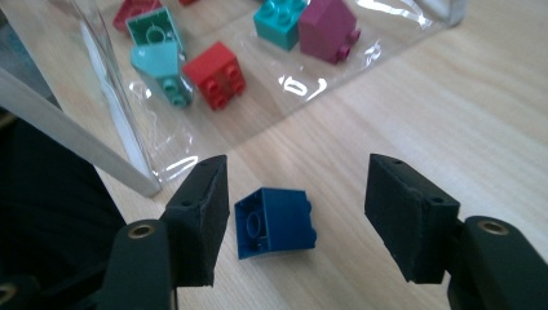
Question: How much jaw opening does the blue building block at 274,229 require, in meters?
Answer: Looks like 0.040 m.

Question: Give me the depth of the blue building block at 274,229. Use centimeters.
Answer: The blue building block at 274,229 sits about 13.5 cm away.

